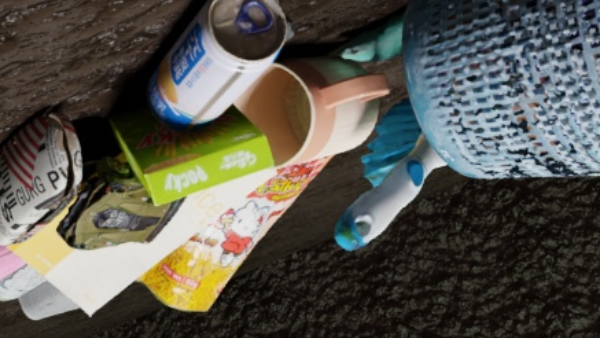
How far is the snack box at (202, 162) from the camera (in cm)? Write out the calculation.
Edges: (128, 165), (251, 121)
Actual span ≈ 9.2 cm
Span in the image = √((251 - 128)² + (165 - 121)²) = 131 px
Focal length ≈ 1260 px
Distance from the camera = focal length · actual span / span in the image = 1260 · 9.2 / 131 = 88.5 cm
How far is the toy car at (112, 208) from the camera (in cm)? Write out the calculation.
Edges: (129, 163), (66, 244)
Actual span ≈ 7.8 cm
Span in the image = √((129 - 66)² + (244 - 163)²) = 103 px
Distance from the camera = focal length · actual span / span in the image = 1260 · 7.8 / 103 = 95.4 cm
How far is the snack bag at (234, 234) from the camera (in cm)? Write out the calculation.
Edges: (155, 298), (329, 158)
Actual span ≈ 20.0 cm
Span in the image = √((329 - 155)² + (298 - 158)²) = 223 px
Distance from the camera = focal length · actual span / span in the image = 1260 · 20.0 / 223 = 113.0 cm
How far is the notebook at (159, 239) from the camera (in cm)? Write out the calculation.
Edges: (64, 297), (272, 168)
Actual span ≈ 20.1 cm
Span in the image = √((272 - 64)² + (297 - 168)²) = 245 px
Distance from the camera = focal length · actual span / span in the image = 1260 · 20.1 / 245 = 103.4 cm
